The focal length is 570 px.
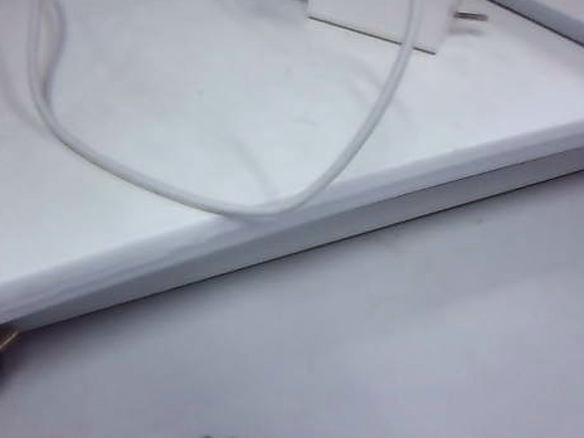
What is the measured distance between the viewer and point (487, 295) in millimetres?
231

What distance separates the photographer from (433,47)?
0.849 feet

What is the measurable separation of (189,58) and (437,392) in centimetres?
16.2

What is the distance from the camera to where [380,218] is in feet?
0.740

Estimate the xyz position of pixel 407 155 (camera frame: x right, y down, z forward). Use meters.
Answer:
(0.042, -0.023, 0.208)

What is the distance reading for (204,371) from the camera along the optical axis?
19.4 cm

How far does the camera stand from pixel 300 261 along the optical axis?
0.233 meters

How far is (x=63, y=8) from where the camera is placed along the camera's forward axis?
0.258 m

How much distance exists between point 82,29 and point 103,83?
45mm

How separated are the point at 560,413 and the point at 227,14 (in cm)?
21.4

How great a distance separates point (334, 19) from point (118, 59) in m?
0.102

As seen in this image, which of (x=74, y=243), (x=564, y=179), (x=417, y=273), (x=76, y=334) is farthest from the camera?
(x=564, y=179)

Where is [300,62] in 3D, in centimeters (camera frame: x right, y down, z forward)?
(0.3, -6.7, 24.5)

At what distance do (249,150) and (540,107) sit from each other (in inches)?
4.91

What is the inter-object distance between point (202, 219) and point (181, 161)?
0.090 feet

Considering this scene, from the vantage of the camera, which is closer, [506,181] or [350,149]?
[350,149]

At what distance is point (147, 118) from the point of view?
0.207 metres

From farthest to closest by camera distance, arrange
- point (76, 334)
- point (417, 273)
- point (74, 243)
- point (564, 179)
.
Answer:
point (564, 179) > point (417, 273) > point (76, 334) > point (74, 243)

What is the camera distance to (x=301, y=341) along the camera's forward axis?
206 mm

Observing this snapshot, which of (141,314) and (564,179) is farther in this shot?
(564,179)

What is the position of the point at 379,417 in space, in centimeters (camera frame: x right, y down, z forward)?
(2.9, 6.5, 19.0)

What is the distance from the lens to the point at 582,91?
0.250m

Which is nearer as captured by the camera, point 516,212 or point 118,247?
point 118,247
